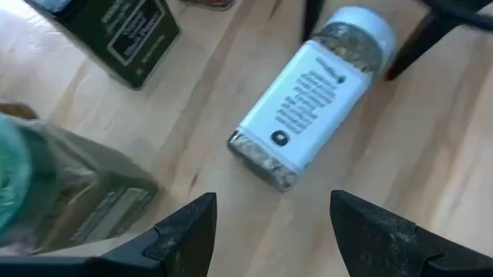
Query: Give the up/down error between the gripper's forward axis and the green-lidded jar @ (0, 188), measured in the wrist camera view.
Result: 1.8 centimeters up
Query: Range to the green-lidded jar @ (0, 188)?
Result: 8.2 centimeters
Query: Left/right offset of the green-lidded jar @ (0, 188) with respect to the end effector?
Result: 8.2 centimeters to the left
